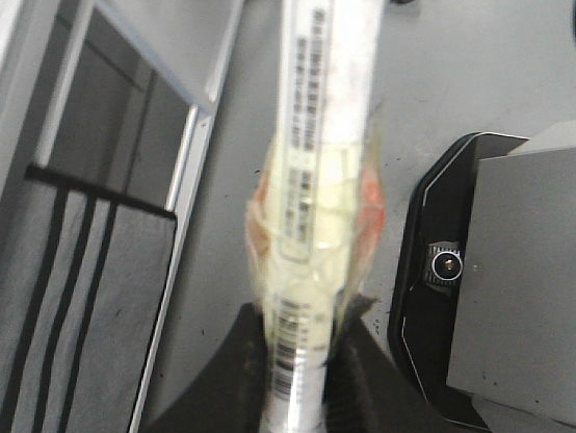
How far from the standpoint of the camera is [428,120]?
1037 millimetres

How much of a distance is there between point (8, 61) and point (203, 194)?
0.80 metres

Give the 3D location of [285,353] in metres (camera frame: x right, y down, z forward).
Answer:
(0.000, 0.027, 0.103)

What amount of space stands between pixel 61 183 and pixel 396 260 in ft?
2.43

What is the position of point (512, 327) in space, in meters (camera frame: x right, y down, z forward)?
(0.285, 0.141, 0.656)

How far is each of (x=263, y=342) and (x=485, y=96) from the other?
41.34 inches

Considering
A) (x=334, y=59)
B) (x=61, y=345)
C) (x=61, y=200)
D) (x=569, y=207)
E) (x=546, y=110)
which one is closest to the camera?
(x=334, y=59)

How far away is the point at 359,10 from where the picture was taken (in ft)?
0.24

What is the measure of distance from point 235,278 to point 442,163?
1.516 feet

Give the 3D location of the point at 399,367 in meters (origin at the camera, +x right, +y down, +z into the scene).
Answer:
(0.206, 0.278, 0.953)

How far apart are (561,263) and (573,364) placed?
115 mm

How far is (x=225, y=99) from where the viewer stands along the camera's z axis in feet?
3.60

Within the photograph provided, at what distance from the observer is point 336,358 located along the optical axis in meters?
0.10

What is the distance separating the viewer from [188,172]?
25.85 inches

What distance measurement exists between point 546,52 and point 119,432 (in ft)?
3.32

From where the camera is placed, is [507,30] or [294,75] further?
[507,30]

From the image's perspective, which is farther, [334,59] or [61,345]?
[61,345]

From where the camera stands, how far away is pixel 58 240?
396 mm

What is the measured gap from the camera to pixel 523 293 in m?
0.65

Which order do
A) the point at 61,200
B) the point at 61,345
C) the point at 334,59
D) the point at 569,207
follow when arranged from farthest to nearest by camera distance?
the point at 569,207 > the point at 61,345 > the point at 61,200 > the point at 334,59

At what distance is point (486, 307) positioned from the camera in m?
0.73

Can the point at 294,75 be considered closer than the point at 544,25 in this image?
Yes

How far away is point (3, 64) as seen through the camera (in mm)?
268
